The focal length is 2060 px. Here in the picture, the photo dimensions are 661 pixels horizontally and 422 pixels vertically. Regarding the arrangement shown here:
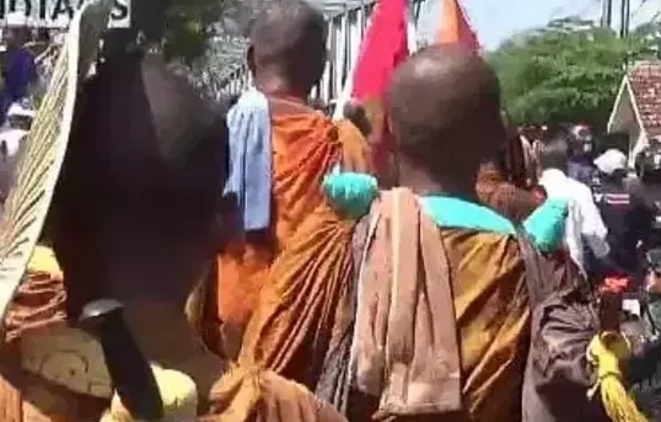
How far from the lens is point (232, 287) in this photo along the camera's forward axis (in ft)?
16.6

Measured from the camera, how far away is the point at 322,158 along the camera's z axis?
17.7ft

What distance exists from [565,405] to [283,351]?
2.37 ft

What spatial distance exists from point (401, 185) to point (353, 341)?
41cm

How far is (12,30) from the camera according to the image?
54.7ft

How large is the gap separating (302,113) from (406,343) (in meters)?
1.54

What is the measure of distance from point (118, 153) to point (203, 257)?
7.3 inches

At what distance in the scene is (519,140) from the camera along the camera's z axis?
5.82 m

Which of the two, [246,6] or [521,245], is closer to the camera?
[521,245]

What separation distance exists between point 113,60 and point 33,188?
201 mm

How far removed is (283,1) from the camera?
5921 mm

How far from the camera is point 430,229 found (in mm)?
4112

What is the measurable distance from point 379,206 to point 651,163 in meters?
14.2

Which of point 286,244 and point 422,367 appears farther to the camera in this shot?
point 286,244

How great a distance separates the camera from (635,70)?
5564cm

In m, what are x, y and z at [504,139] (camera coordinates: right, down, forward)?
(0.39, -0.16, 4.62)

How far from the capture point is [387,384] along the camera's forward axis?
13.4 feet

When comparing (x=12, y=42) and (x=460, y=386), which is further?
(x=12, y=42)

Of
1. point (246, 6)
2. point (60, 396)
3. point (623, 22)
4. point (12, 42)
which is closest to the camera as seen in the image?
point (60, 396)

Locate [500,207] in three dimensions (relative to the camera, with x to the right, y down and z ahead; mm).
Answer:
(439, -10, 5314)

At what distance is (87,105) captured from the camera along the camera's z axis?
2.26m

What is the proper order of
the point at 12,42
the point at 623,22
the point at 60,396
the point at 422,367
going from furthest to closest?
the point at 623,22
the point at 12,42
the point at 422,367
the point at 60,396

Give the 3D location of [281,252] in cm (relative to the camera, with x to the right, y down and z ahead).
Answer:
(-11, 10, 470)
